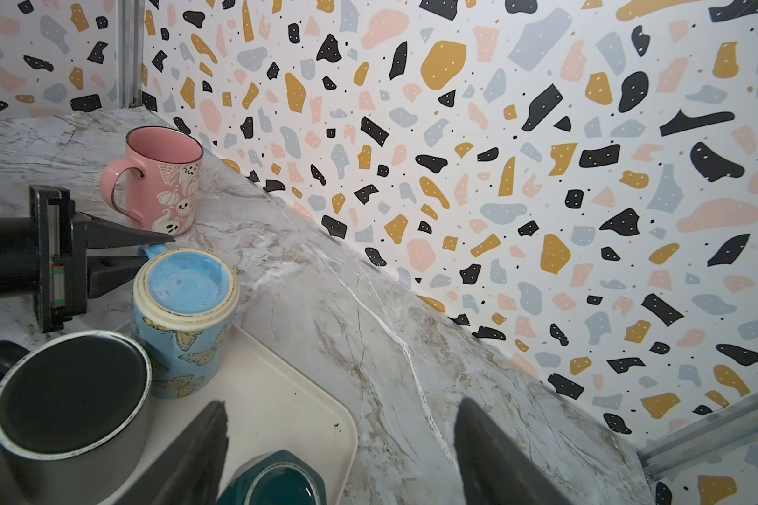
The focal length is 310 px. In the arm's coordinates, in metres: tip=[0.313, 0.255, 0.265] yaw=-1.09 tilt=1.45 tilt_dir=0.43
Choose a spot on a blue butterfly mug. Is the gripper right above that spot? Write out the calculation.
Blue butterfly mug: at (185, 290)
Spot straight below the gripper: below the picture
Offset right in the picture ≈ -0.087 m
Offset up in the picture ≈ 0.146 m
Picture right, in the arm's axes = (cos(yaw), sin(yaw)) = (cos(-1.09), sin(-1.09)) = (0.462, -0.887)
Picture up, in the arm's axes = (-sin(yaw), cos(yaw)) = (0.887, 0.462)
Move = offset right · picture right + offset up · picture up = -0.087 · (0.462, -0.887) + 0.146 · (0.887, 0.462) = (0.089, 0.145) m
New position = tip + move = (0.313, 0.255) + (0.089, 0.145) = (0.402, 0.400) m
Distance to move = √(0.089² + 0.145²) = 0.170 m
Lined up (within 0.02 m)? 0.170 ≥ 0.02, so no
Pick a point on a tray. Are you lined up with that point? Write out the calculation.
Tray: at (285, 412)
Spot straight below the gripper: below the picture
Offset right in the picture ≈ 0.034 m
Offset up in the picture ≈ 0.130 m
Picture right, in the arm's axes = (cos(yaw), sin(yaw)) = (cos(-1.09), sin(-1.09)) = (0.462, -0.887)
Picture up, in the arm's axes = (-sin(yaw), cos(yaw)) = (0.887, 0.462)
Move = offset right · picture right + offset up · picture up = 0.034 · (0.462, -0.887) + 0.130 · (0.887, 0.462) = (0.131, 0.030) m
New position = tip + move = (0.313, 0.255) + (0.131, 0.030) = (0.444, 0.285) m
Distance to move = √(0.131² + 0.030²) = 0.134 m
Lined up (within 0.02 m)? 0.134 ≥ 0.02, so no
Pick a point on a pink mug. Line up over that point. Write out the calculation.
Pink mug: at (173, 177)
Spot straight below the gripper: below the picture
Offset right in the picture ≈ -0.168 m
Offset up in the picture ≈ 0.318 m
Picture right, in the arm's axes = (cos(yaw), sin(yaw)) = (cos(-1.09), sin(-1.09)) = (0.462, -0.887)
Picture up, in the arm's axes = (-sin(yaw), cos(yaw)) = (0.887, 0.462)
Move = offset right · picture right + offset up · picture up = -0.168 · (0.462, -0.887) + 0.318 · (0.887, 0.462) = (0.204, 0.296) m
New position = tip + move = (0.313, 0.255) + (0.204, 0.296) = (0.517, 0.551) m
Distance to move = √(0.204² + 0.296²) = 0.359 m
Lined up before moving (within 0.02 m)? 0.359 ≥ 0.02, so no
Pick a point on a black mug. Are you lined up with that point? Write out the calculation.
Black mug: at (70, 391)
Spot straight below the gripper: below the picture
Offset right in the picture ≈ -0.125 m
Offset up in the picture ≈ 0.065 m
Picture right, in the arm's axes = (cos(yaw), sin(yaw)) = (cos(-1.09), sin(-1.09)) = (0.462, -0.887)
Picture up, in the arm's axes = (-sin(yaw), cos(yaw)) = (0.887, 0.462)
Move = offset right · picture right + offset up · picture up = -0.125 · (0.462, -0.887) + 0.065 · (0.887, 0.462) = (0.000, 0.141) m
New position = tip + move = (0.313, 0.255) + (0.000, 0.141) = (0.313, 0.396) m
Distance to move = √(0.000² + 0.141²) = 0.141 m
Lined up (within 0.02 m)? 0.141 ≥ 0.02, so no
